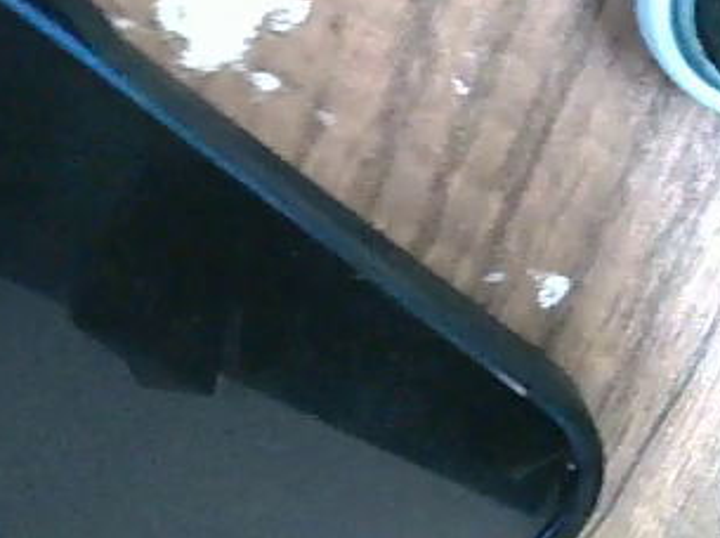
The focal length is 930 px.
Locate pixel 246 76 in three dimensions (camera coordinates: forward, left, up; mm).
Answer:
(124, 16, 26)

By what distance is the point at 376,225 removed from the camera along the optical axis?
128mm

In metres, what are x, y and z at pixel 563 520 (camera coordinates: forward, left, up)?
(0.126, -0.026, -0.032)

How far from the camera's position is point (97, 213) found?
11.9 centimetres

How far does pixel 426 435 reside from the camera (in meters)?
0.125

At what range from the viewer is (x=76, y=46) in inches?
4.41

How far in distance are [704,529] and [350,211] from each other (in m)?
0.067

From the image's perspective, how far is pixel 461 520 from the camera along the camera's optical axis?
5.04 inches

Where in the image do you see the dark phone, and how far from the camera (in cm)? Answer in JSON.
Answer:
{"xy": [69, 305], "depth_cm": 12.4}

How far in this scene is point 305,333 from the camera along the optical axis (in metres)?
0.122

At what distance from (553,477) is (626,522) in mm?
20

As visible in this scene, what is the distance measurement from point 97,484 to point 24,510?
0.013m

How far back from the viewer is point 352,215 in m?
0.124

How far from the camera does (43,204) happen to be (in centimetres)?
12.0

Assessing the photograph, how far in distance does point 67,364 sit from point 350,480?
42mm
